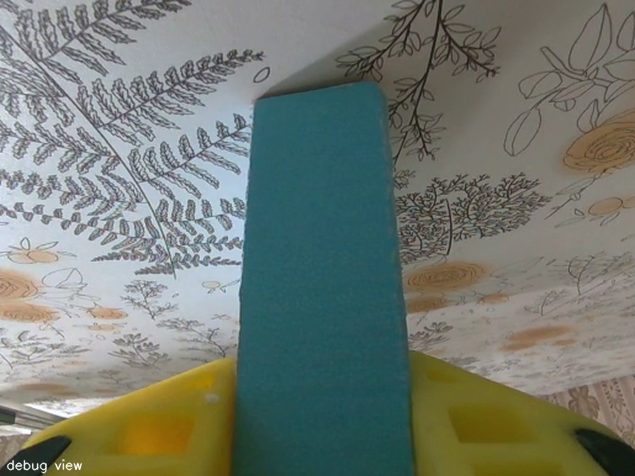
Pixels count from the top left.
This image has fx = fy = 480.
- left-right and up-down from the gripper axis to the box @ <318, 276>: 0.0 in to the left; 0.9 in up
